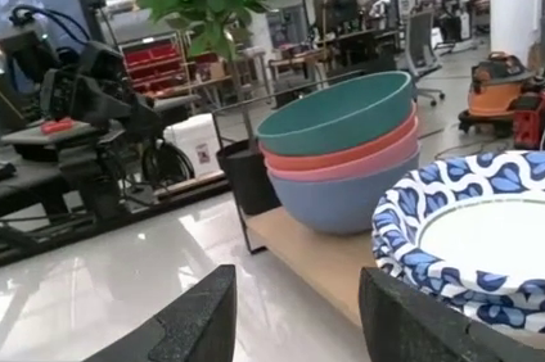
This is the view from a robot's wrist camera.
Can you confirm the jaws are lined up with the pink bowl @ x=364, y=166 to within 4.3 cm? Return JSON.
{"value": false}

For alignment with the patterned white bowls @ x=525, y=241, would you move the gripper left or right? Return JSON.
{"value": "right"}

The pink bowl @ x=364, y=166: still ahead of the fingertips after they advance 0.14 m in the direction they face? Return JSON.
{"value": true}

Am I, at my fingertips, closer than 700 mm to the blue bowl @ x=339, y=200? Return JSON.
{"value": true}

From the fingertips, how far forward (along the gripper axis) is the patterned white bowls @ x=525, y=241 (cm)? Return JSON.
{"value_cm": 16.8}

